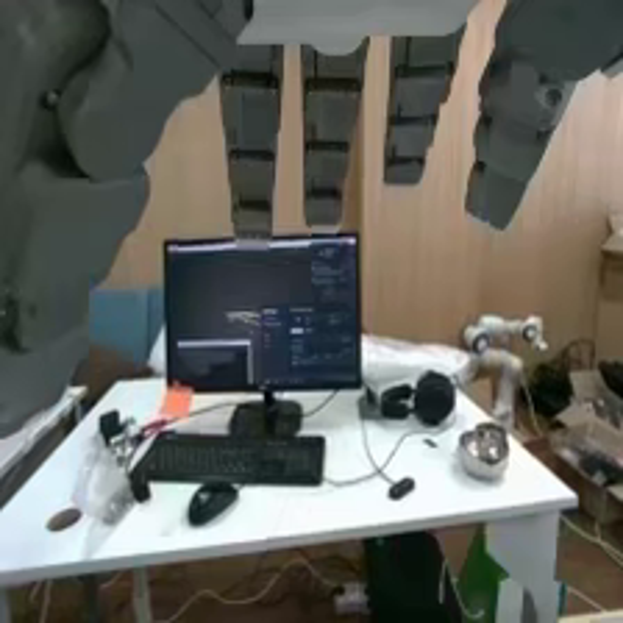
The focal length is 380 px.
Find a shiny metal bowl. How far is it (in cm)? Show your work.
Pixel: (482, 451)
Edges: (460, 451), (507, 451)
Apparent size = 507 - 460 = 47 px
Physical size ~ 10.7 cm
Depth = focal length * physical size / apparent size = 380 * 10.7 / 47 = 86.5 cm
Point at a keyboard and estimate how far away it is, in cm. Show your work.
Pixel: (173, 457)
Edges: (146, 456), (321, 462)
Apparent size = sqrt((321 - 146)**2 + (462 - 456)**2) = 175 px
Physical size ~ 42.4 cm
Depth = focal length * physical size / apparent size = 380 * 42.4 / 175 = 92.1 cm
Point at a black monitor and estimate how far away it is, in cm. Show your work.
Pixel: (279, 315)
Edges: (169, 339), (361, 332)
Apparent size = sqrt((361 - 169)**2 + (339 - 332)**2) = 192 px
Physical size ~ 52.7 cm
Depth = focal length * physical size / apparent size = 380 * 52.7 / 192 = 104.3 cm
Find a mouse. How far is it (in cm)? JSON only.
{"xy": [209, 502], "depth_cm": 75.1}
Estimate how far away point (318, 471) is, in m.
0.861
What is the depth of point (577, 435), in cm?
201.0
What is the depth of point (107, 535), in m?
0.714
